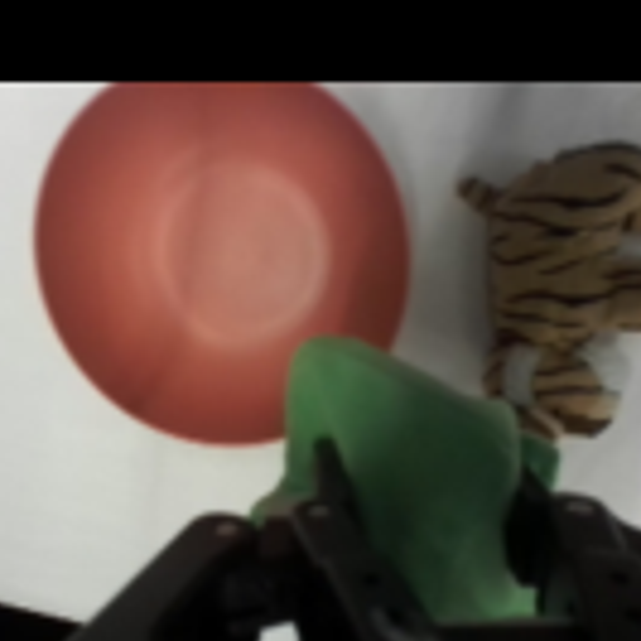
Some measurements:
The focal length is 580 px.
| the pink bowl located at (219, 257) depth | 32.6 centimeters |
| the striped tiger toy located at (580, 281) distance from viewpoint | 25.3 centimeters |
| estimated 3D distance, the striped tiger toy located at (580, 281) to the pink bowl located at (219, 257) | 18.3 centimeters |
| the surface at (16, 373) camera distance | 35.6 centimeters |
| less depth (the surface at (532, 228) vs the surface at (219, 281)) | the surface at (532, 228) |
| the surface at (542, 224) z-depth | 26.0 centimeters |
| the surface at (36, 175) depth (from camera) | 33.6 centimeters |
